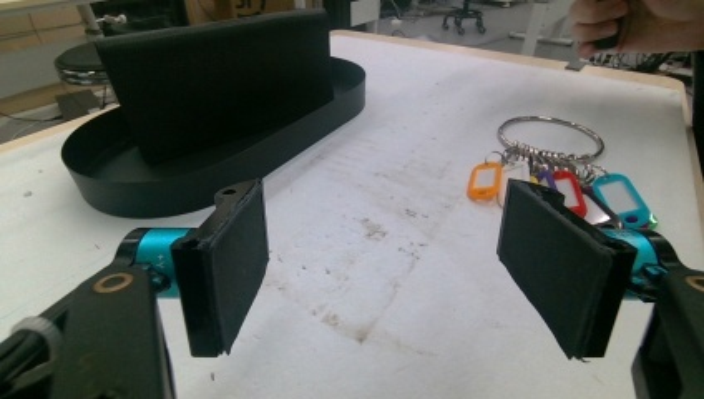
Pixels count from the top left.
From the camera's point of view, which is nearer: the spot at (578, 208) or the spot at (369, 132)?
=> the spot at (578, 208)
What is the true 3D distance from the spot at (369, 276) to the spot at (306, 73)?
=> ~224mm
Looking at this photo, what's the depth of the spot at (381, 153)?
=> ~312mm
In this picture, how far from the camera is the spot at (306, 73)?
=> ~344mm
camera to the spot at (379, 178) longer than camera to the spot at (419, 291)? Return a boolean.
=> true
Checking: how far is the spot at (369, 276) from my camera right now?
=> ~199mm
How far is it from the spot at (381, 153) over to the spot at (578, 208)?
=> ~153mm
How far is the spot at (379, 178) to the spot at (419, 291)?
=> ~111mm
